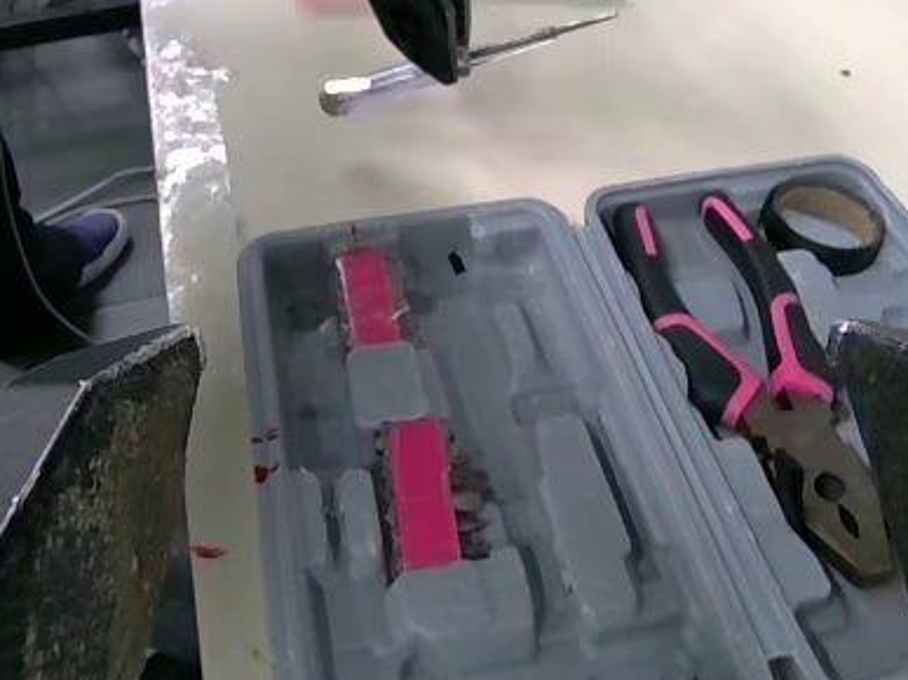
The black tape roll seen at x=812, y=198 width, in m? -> Roughly 0.042 meters
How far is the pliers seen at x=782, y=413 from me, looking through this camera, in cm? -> Roughly 27.7 centimeters
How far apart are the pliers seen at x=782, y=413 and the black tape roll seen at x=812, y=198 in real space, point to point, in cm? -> Roughly 10.2 centimeters
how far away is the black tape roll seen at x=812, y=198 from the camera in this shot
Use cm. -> Roughly 33.9 centimeters
